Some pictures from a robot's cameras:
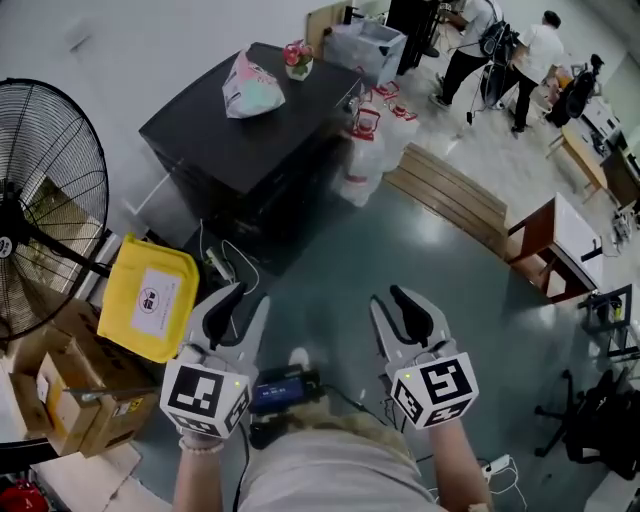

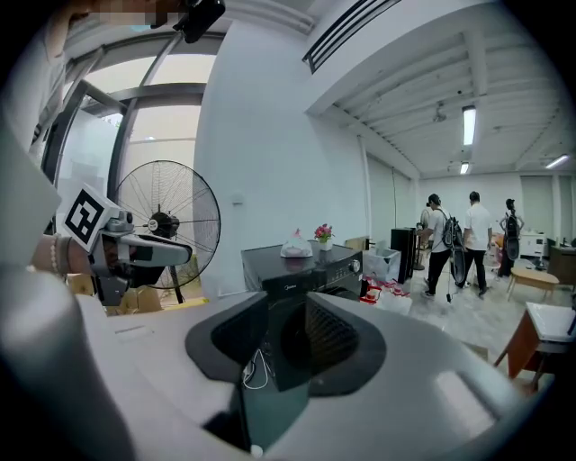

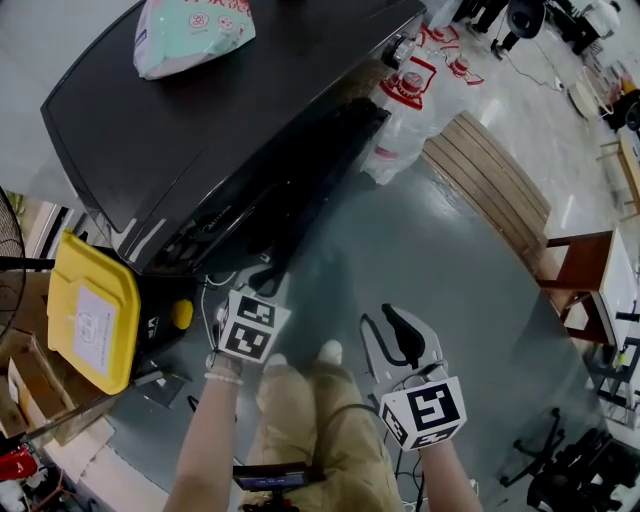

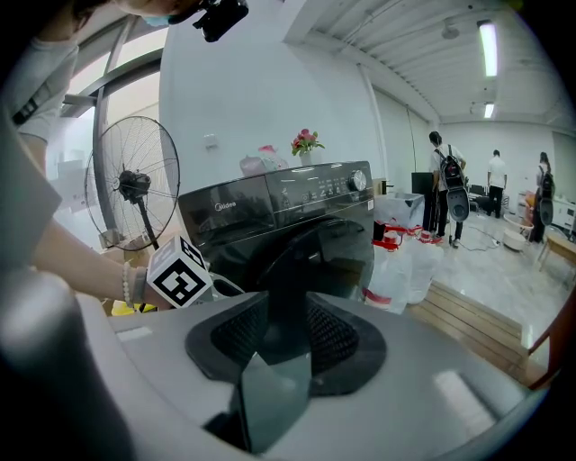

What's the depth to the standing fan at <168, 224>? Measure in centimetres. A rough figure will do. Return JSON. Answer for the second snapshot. {"answer_cm": 67}
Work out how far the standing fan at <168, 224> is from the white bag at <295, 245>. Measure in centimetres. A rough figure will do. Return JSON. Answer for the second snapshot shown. {"answer_cm": 77}
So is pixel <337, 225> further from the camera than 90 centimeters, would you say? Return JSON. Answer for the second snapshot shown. {"answer": true}
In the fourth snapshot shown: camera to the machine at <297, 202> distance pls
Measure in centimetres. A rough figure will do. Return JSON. {"answer_cm": 33}
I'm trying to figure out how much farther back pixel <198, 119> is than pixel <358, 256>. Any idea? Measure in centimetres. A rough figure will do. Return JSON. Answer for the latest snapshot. {"answer_cm": 32}
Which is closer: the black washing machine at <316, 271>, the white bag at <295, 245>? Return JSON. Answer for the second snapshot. {"answer": "black washing machine"}
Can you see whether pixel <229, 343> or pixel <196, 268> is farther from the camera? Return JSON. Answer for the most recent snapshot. {"answer": "pixel <196, 268>"}
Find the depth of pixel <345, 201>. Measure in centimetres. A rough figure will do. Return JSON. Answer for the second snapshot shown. {"answer_cm": 171}
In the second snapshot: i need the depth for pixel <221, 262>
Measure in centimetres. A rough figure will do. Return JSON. {"answer_cm": 107}
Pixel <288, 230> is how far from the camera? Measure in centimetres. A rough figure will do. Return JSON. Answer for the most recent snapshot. {"answer_cm": 33}
